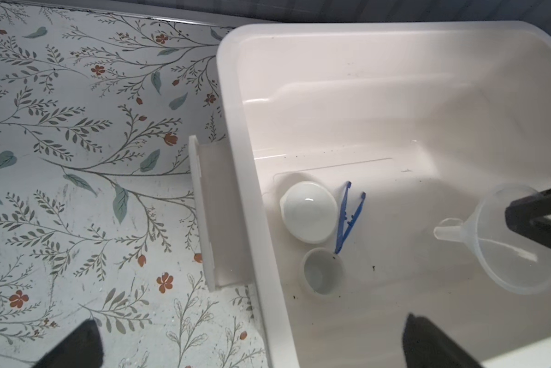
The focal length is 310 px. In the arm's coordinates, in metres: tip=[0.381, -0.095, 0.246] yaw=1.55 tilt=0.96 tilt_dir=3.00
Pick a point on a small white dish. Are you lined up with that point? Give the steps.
Small white dish: pixel (310, 209)
Going straight down, the gripper lands at: (208, 335)
Offset right in the picture: about 0.102 m
Offset up in the picture: about 0.114 m
Picture right, in the arm's axes = (cos(yaw), sin(yaw)) = (cos(1.55), sin(1.55)) = (0.021, 1.000)
Picture up, in the arm's axes = (-sin(yaw), cos(yaw)) = (-1.000, 0.021)
Move = offset right * picture right + offset up * picture up = 0.102 * (0.021, 1.000) + 0.114 * (-1.000, 0.021) = (-0.112, 0.104) m
New position = tip + move = (0.381, -0.095) + (-0.112, 0.104) = (0.269, 0.009) m
Length of the move = sqrt((-0.112)^2 + 0.104^2) = 0.153 m
Lined up (within 0.02 m)? 0.153 >= 0.02, so no
